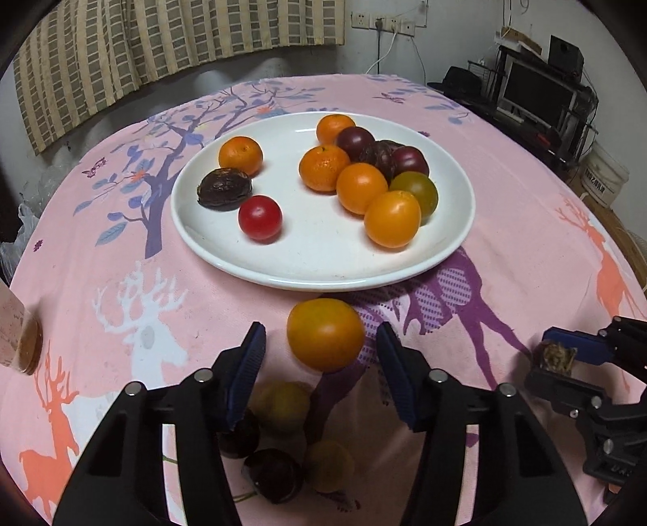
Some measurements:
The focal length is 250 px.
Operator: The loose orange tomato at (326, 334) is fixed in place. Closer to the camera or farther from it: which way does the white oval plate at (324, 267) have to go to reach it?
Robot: closer
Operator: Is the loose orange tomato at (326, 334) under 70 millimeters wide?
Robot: Yes
